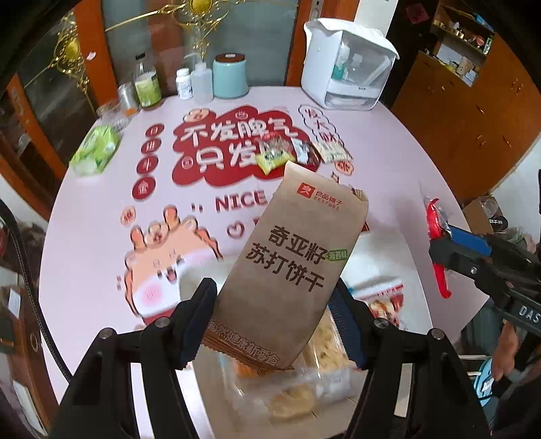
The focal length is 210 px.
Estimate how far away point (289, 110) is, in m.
0.530
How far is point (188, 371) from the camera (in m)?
0.231
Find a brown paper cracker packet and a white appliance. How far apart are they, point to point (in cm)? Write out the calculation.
Brown paper cracker packet: pixel (273, 298), depth ≈ 10.6 cm
White appliance: pixel (354, 83), depth ≈ 47.2 cm
Difference across the image ≈ 53.7 cm
Depth difference = 47.2 - 10.6 = 36.6 cm
Total distance = sqrt(difference across the image^2 + depth difference^2) = sqrt(53.7^2 + 36.6^2) = 65.0 cm
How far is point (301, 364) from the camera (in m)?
0.201
